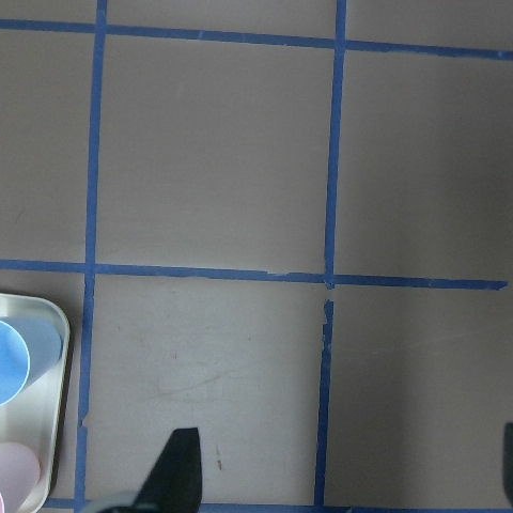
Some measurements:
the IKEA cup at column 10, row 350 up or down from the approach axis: Down.
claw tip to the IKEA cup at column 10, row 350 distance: 0.444 metres.
